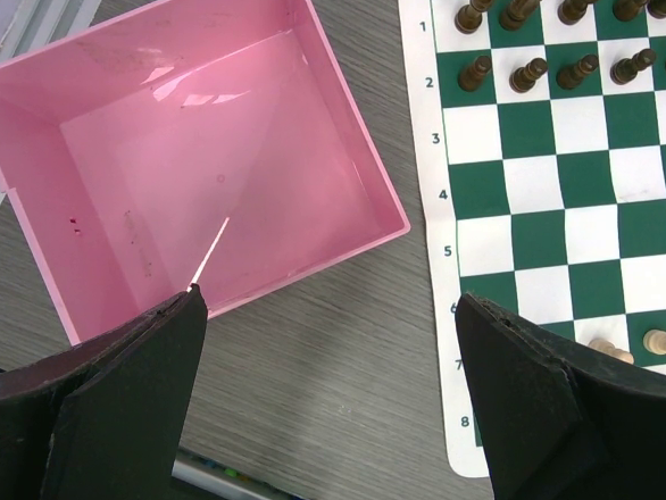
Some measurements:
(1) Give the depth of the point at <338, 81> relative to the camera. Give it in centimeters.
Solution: about 21.5 cm
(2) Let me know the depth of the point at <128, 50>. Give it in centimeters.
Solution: about 23.3 cm
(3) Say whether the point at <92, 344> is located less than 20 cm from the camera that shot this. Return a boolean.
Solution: true
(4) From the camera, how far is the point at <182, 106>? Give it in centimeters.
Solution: about 28.0 cm
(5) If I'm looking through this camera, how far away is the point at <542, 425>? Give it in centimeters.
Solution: about 9.2 cm
